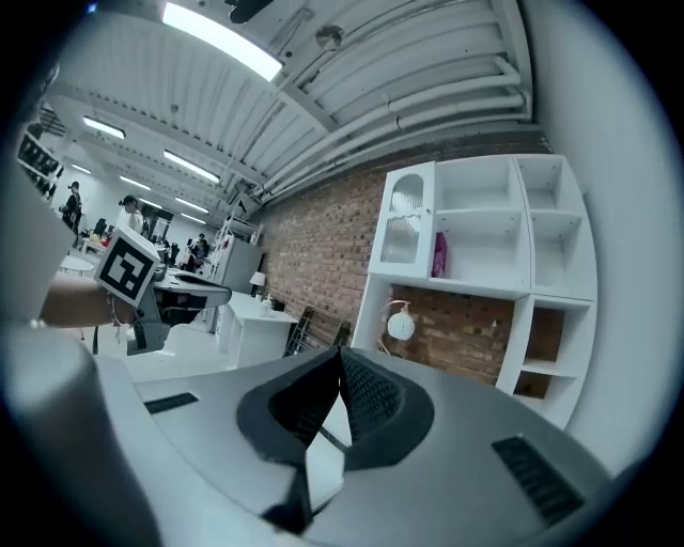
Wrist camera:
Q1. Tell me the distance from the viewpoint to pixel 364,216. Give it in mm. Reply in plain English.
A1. The estimated depth of pixel 364,216 from the camera is 1345 mm.

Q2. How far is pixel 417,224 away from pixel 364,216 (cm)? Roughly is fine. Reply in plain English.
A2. The straight-line distance between pixel 417,224 and pixel 364,216 is 71 cm.

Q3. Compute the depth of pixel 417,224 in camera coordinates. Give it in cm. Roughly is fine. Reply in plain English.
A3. In this image, the depth of pixel 417,224 is roughly 70 cm.

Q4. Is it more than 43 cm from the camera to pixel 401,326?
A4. Yes

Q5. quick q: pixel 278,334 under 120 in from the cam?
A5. Yes

